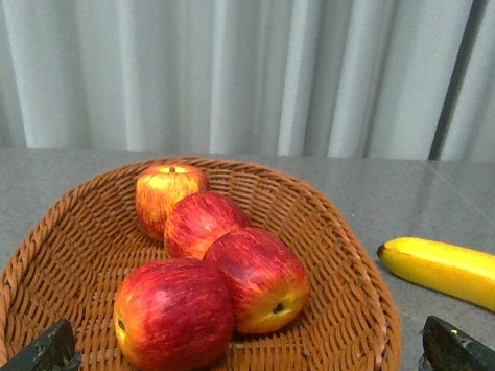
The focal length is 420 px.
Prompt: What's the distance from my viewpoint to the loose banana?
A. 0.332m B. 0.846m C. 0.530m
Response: A. 0.332m

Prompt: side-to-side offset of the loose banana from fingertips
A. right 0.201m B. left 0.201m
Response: A. right 0.201m

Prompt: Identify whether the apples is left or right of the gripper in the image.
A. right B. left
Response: B. left

